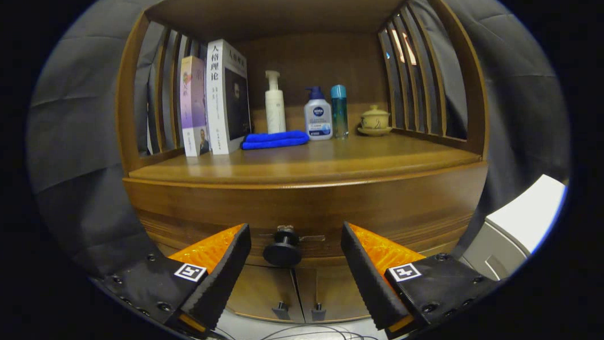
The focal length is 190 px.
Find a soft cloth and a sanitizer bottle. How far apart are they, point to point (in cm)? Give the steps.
Soft cloth: at (294, 137), depth ≈ 37.5 cm
Sanitizer bottle: at (316, 109), depth ≈ 40.5 cm
Offset in the image plane ≈ 9.1 cm
Depth offset = 40.5 - 37.5 = 3.0 cm
Total distance = √(offset in the image plane² + depth offset²) = √(9.1² + 3.0²) = 9.6 cm
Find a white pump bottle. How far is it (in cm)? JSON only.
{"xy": [274, 94], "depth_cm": 41.5}
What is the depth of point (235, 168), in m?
0.24
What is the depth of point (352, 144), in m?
0.35
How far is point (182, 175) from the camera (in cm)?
21.2
